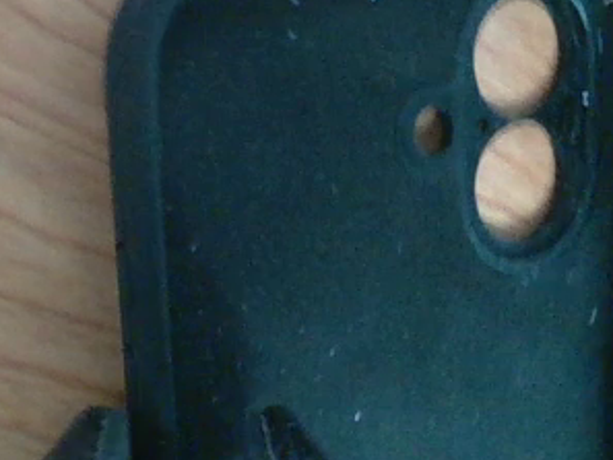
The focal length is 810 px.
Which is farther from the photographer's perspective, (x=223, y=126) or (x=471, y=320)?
(x=471, y=320)

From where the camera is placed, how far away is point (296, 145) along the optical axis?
0.327 feet

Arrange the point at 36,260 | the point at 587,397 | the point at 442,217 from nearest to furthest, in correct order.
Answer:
the point at 36,260 → the point at 442,217 → the point at 587,397

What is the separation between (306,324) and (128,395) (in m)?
0.024

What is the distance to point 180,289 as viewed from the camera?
9.6cm

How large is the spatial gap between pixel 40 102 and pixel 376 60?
0.139 ft

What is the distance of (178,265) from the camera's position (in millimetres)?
95

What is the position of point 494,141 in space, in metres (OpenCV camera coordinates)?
(0.026, -0.013, 0.117)

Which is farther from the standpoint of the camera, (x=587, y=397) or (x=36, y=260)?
(x=587, y=397)

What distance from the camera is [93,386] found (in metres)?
0.096

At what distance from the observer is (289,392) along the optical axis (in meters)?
0.106

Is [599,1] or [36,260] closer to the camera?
[36,260]

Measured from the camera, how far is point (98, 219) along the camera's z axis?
0.092 metres

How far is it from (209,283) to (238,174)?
0.044ft

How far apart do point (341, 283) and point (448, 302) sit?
0.059 ft

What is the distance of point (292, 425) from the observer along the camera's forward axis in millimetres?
87

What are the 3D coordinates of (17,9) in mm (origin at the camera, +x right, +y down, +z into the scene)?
(-31, -24, 82)

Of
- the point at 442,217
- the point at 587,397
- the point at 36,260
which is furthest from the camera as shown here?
the point at 587,397

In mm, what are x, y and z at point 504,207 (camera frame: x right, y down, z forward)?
(28, -3, 121)

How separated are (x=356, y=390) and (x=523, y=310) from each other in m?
0.029

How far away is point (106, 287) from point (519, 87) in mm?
64

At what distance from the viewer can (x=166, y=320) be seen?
0.094 m

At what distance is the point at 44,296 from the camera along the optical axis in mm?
90
